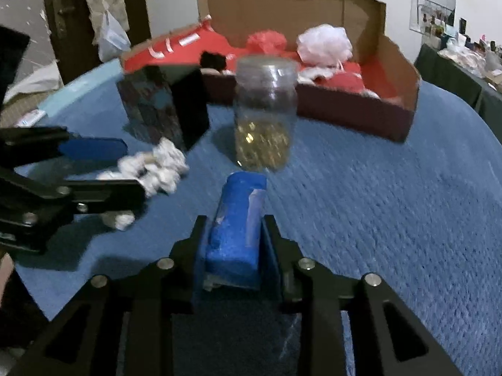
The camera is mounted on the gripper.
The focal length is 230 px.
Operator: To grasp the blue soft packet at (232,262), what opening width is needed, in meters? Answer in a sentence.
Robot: The breadth of the blue soft packet at (232,262) is about 0.025 m.
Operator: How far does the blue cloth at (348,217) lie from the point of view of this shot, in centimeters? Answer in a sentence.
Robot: The blue cloth at (348,217) has a depth from the camera of 12.6 cm.
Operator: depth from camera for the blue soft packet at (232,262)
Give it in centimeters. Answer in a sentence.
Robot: The blue soft packet at (232,262) appears at a camera distance of 9.5 cm.
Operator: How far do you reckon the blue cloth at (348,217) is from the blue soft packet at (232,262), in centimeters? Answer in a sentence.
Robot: The distance from the blue cloth at (348,217) to the blue soft packet at (232,262) is 8.0 cm.
